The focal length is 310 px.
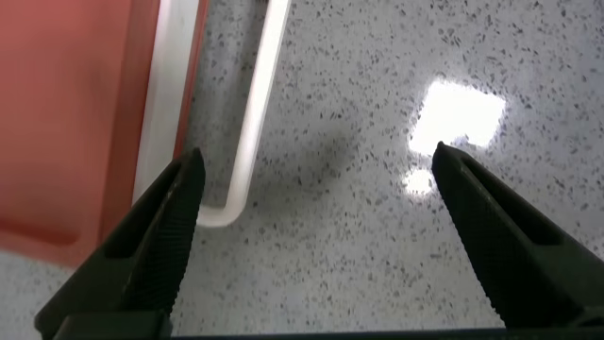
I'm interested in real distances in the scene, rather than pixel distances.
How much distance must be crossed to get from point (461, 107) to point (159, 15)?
0.176 metres

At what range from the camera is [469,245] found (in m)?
0.098

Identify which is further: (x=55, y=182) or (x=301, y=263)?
(x=301, y=263)

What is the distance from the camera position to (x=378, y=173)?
0.657 feet

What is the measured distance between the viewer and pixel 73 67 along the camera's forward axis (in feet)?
0.399

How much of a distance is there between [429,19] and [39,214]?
0.229 metres

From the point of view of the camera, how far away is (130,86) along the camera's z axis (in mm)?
128

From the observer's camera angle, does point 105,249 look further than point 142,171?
No

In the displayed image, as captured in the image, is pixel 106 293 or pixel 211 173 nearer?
pixel 106 293

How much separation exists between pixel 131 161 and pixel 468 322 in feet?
0.795

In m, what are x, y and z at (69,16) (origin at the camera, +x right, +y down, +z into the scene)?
(-0.089, -0.060, 0.118)

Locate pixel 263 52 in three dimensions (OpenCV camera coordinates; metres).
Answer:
(-0.016, -0.057, 0.149)

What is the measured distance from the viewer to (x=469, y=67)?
0.607ft

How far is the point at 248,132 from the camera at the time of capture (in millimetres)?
157

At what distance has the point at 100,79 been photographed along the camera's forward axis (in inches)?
4.76

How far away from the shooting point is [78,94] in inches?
4.85

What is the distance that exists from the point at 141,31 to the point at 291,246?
15.4 cm

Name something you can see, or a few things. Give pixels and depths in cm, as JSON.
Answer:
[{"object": "handle", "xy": [251, 132], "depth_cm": 15.7}, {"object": "red box", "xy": [70, 104], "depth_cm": 12.4}]
